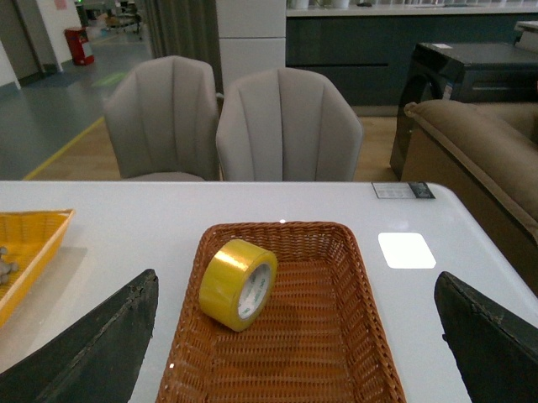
the basket near (314, 346) target offset from the fingertips - right by 0.052 meters, down by 0.315 meters, forward by 0.214 meters
the tape near (239, 274) side relative to gripper (left/right) - left
fingers to the tape near (239, 274) forward along the gripper's axis - 0.243 meters
